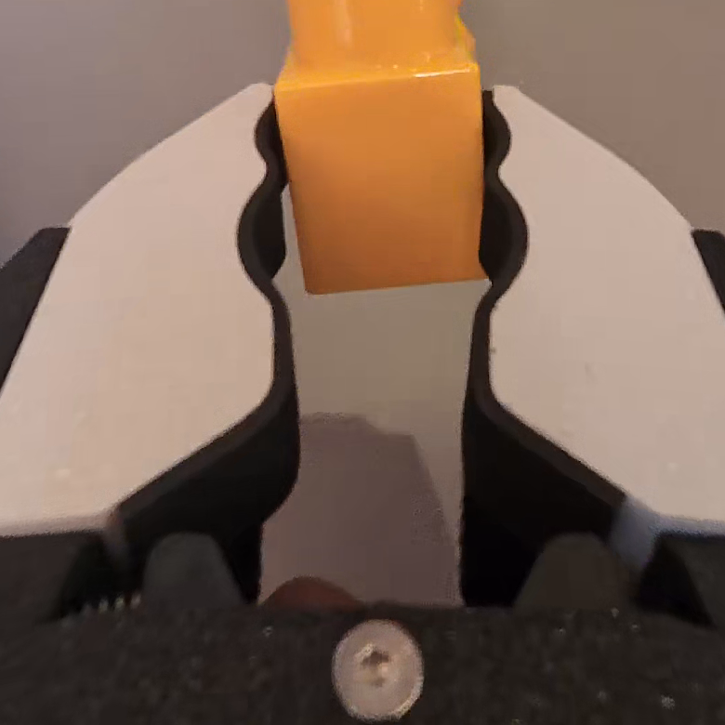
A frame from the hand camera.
Find the difference in distance from the camera, the spot at pixel (616, 50) versus the spot at pixel (436, 72). Roughly 147 mm
Which sits further from the lens, the spot at pixel (304, 138) or the spot at pixel (224, 309)? The spot at pixel (304, 138)
Give the depth of the spot at pixel (711, 441) relative to the camera. Roughly 71 mm
Find the depth of the spot at pixel (151, 271). Roughly 88 mm
